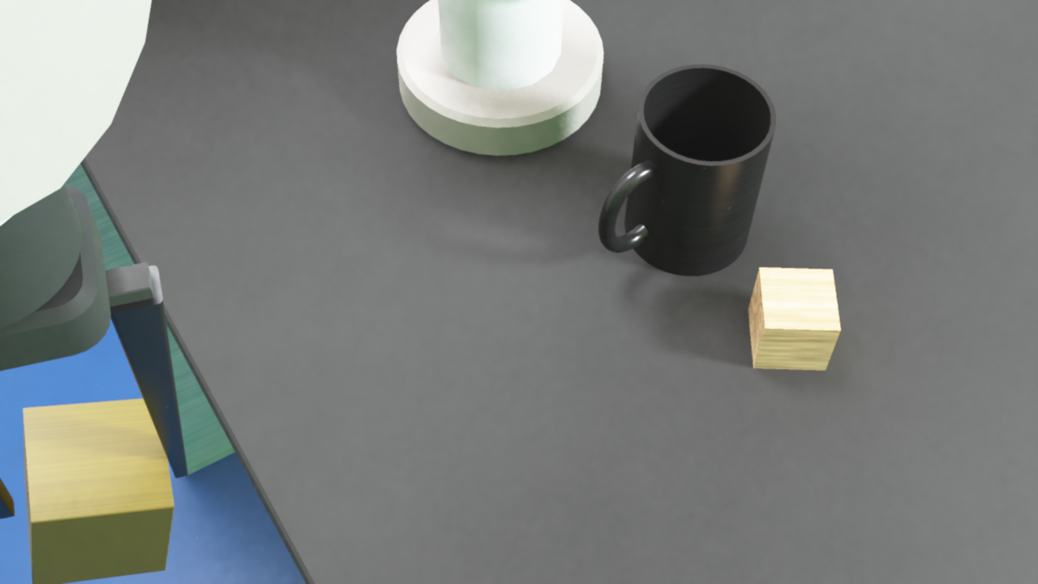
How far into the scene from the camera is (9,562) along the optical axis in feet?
4.934

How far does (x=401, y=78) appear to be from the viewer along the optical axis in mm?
867

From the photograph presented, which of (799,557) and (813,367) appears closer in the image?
(799,557)

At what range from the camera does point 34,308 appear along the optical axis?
38.5cm

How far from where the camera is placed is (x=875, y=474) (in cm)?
73.2

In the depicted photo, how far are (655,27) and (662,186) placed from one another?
22.6 cm

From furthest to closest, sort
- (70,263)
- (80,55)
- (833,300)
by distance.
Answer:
(833,300) → (70,263) → (80,55)

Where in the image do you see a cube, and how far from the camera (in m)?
(96, 491), 0.494 m

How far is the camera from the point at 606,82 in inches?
35.70

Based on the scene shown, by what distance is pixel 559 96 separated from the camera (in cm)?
85.0

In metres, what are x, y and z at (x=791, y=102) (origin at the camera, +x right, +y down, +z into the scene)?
(0.188, -0.130, 0.897)

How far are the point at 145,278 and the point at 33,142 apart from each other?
12.1 cm

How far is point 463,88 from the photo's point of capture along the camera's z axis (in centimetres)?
85.4

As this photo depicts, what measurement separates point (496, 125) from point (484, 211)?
0.056 m

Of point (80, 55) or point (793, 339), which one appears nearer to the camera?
point (80, 55)

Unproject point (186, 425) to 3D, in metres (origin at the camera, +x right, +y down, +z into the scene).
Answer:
(-0.380, 0.153, 1.494)

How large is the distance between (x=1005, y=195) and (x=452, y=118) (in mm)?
364

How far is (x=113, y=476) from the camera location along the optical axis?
1.642 ft
